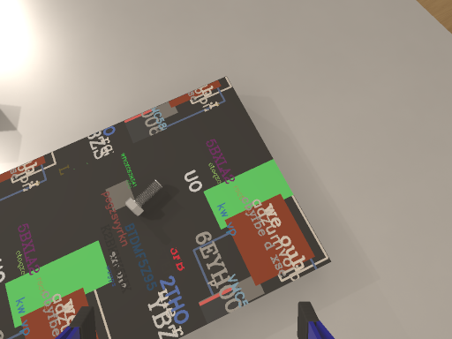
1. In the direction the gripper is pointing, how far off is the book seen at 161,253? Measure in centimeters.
8.1cm.
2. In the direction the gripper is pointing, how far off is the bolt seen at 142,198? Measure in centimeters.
9.4cm.
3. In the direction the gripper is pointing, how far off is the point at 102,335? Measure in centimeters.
5.8cm.
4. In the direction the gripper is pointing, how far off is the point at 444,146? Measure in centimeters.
13.1cm.
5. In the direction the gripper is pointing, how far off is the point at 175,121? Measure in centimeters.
13.2cm.
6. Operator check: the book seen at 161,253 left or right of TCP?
Left.
